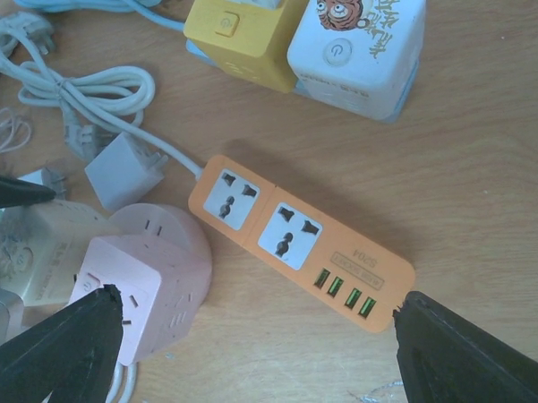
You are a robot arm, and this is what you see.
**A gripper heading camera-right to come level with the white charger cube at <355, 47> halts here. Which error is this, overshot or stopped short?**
stopped short

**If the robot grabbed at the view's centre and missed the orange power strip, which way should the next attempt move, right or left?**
right

